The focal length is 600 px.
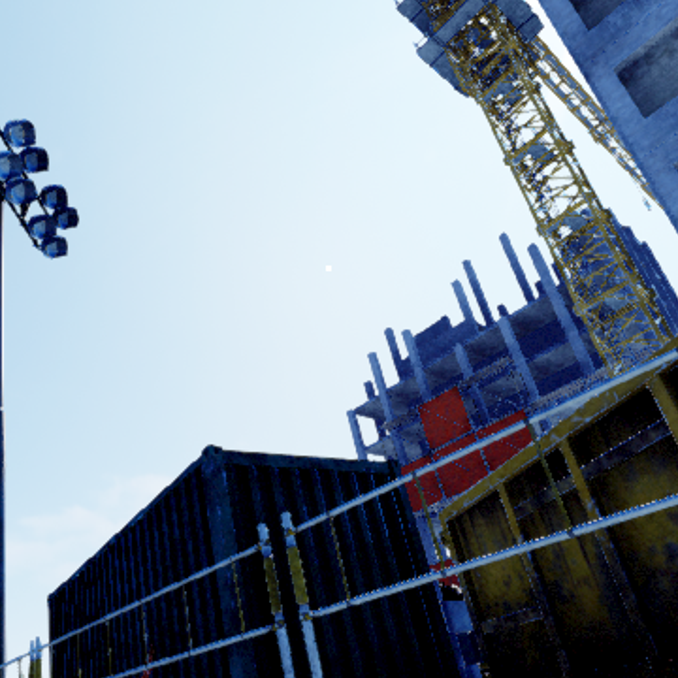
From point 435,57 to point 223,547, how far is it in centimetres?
4208

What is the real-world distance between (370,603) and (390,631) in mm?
322

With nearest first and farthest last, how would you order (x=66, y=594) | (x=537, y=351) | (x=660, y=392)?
1. (x=660, y=392)
2. (x=66, y=594)
3. (x=537, y=351)

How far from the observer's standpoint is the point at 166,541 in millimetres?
5817

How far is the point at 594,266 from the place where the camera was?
150ft

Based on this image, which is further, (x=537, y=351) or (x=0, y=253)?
(x=537, y=351)

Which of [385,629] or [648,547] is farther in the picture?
[385,629]

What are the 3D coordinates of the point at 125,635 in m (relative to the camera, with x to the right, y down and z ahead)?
(-2.49, 3.47, 6.32)

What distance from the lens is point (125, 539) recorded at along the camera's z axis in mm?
6735

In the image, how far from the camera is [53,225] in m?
12.9

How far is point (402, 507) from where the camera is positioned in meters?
6.58

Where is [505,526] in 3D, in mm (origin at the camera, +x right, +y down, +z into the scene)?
(1266, 1492, 4744)

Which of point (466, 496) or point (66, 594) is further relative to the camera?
point (66, 594)

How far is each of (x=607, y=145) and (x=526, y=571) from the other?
75747 millimetres

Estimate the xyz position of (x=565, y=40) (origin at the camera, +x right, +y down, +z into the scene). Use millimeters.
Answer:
(7058, -9336, 22600)

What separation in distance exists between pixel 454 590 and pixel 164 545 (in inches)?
154

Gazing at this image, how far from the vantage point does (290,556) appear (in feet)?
11.3

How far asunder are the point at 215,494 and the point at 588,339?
44527 millimetres

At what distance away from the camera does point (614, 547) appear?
3706 millimetres

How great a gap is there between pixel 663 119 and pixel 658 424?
1863 cm

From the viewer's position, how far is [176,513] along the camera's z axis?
5.74 m

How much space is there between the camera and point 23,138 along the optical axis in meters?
12.0

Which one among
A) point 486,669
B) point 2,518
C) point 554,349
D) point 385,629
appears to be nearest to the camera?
point 486,669
